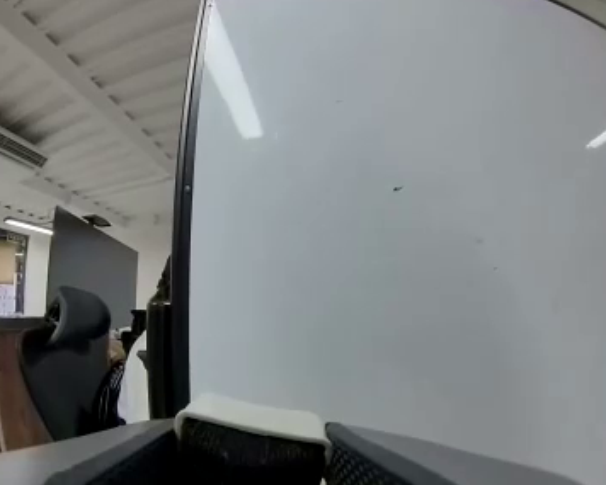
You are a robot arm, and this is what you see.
> Tell me which of the point at column 70, row 199 and the point at column 60, row 220 is more distant from the lens.
the point at column 70, row 199
> dist the point at column 57, row 341 to the point at column 70, row 199?
263.4 cm
> how far away is the point at column 375, row 325 from the camera in this shot
21.0 cm
> If I'm looking through this camera, how far away is the point at column 409, row 256?
22.4 cm
> From where this photo was taken, how far away is the point at column 109, row 145?
165.4 cm
